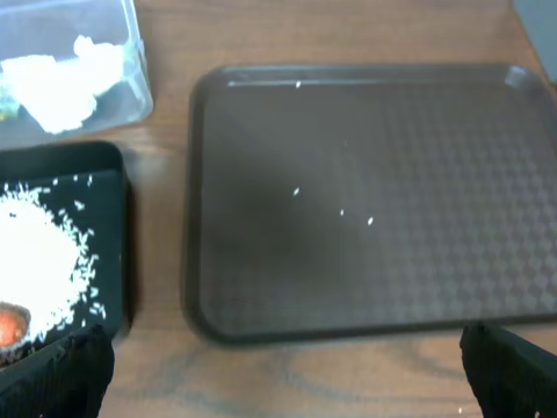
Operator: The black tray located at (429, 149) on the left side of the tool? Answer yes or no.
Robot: No
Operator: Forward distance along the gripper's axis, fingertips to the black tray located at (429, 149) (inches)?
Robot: 12.6 inches
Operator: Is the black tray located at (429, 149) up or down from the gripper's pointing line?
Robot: Down
